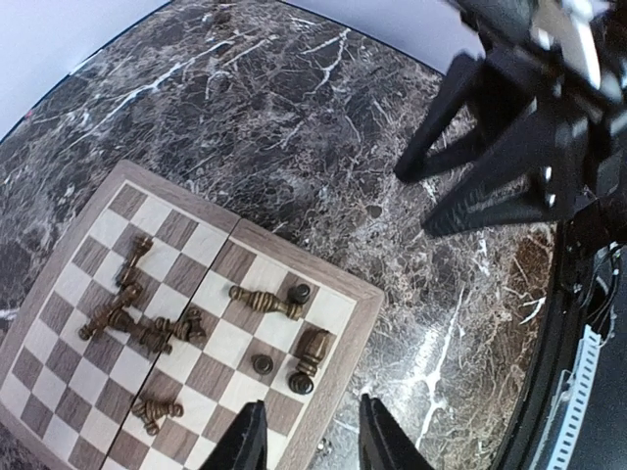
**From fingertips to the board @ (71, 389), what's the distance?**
9.5 inches

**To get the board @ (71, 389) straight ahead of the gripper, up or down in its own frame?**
down

